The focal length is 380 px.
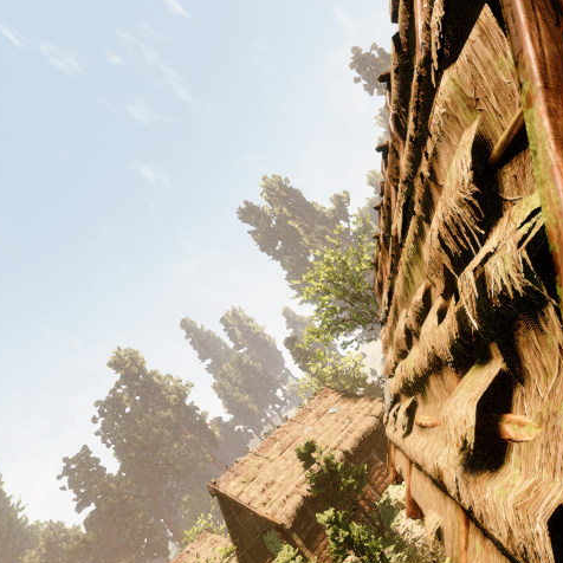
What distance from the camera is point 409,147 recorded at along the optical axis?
15.3ft

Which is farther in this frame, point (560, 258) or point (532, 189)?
point (532, 189)

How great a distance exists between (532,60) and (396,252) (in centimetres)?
600

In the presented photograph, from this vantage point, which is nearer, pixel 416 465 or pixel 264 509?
pixel 416 465

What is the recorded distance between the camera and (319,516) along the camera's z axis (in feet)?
45.1

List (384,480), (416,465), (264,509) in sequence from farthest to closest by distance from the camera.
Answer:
(384,480) → (264,509) → (416,465)

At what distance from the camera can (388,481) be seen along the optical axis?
24157 mm

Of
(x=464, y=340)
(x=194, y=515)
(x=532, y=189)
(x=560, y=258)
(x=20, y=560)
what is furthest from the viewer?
(x=20, y=560)

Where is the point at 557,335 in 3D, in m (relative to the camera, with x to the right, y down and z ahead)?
(1.15, 0.22, 1.49)

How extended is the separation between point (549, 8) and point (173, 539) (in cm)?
9494

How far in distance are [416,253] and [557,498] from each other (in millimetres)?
3654

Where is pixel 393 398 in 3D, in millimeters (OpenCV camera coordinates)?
(2838, 2933, 9320)

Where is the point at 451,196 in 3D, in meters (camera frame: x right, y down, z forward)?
(1.14, -0.56, 2.45)

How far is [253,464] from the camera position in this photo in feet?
84.3

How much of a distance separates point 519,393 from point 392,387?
7298mm

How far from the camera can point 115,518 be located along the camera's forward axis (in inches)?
2675

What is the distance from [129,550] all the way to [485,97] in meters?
84.8

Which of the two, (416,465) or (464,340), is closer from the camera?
(464,340)

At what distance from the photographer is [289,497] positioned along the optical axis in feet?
71.8

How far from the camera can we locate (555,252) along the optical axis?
58.8 inches

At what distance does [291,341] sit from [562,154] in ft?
228

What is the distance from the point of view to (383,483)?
2401 centimetres

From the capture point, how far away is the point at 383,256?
33.8 feet
